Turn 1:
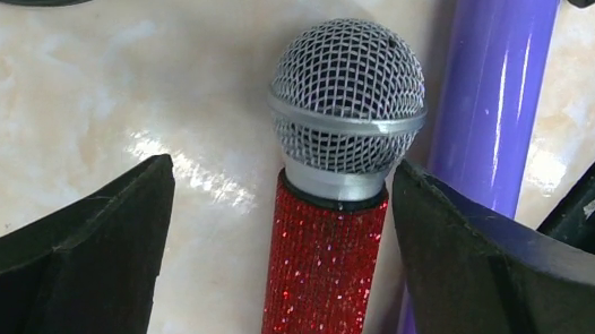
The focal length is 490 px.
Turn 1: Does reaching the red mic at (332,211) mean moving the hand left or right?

right

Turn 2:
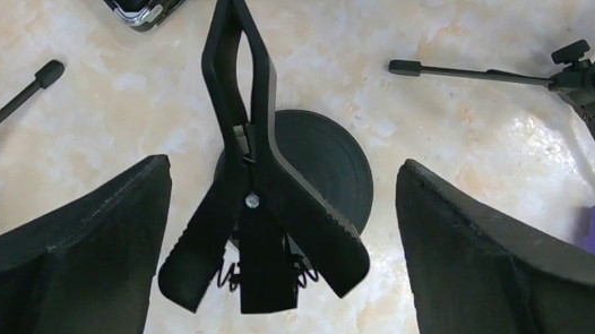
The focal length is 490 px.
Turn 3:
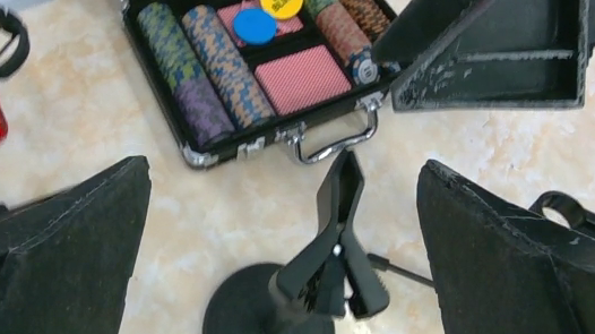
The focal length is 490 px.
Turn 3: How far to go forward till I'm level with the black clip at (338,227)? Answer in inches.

1 inch

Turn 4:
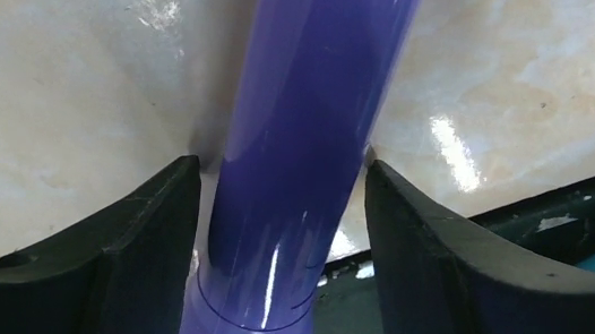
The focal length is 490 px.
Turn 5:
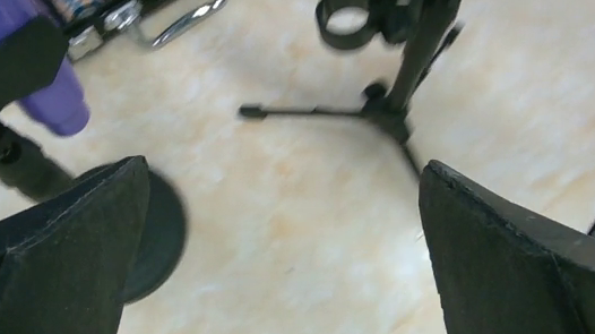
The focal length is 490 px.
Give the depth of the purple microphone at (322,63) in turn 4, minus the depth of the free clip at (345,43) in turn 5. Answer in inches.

-5 inches

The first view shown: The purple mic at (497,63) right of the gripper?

yes

